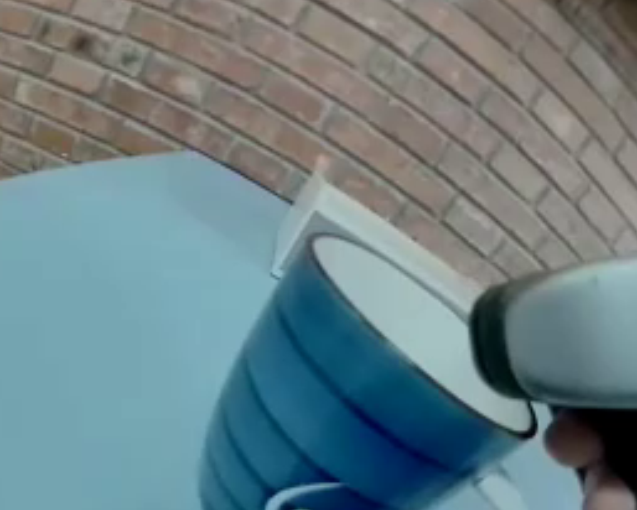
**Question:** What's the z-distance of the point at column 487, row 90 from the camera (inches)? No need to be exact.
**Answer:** 23 inches

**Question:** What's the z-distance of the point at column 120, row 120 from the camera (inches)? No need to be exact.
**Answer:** 24 inches

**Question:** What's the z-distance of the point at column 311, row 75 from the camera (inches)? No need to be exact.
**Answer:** 23 inches

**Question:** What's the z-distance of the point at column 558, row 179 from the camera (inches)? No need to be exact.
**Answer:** 25 inches

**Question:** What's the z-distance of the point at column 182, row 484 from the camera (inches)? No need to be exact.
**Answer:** 4 inches

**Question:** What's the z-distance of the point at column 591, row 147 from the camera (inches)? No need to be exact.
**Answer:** 24 inches

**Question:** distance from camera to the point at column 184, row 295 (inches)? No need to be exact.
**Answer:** 9 inches

